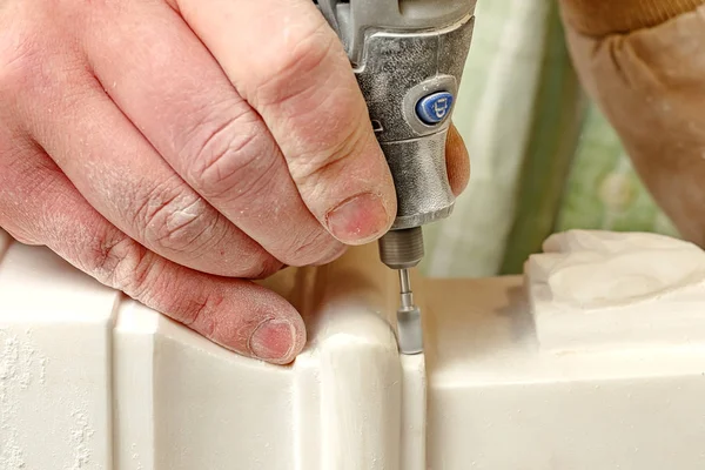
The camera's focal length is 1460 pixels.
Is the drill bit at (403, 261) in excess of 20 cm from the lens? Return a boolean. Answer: true
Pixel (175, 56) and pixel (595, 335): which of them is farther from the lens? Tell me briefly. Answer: Pixel (595, 335) lies farther out.
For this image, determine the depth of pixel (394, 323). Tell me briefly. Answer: Pixel (394, 323) sits about 40.1 cm away.
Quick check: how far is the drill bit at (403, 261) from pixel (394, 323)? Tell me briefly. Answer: Best guess: 2.6 cm.
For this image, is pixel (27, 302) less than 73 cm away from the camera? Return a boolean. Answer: true
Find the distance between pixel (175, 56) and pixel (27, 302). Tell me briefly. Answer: It's about 7.7 cm.
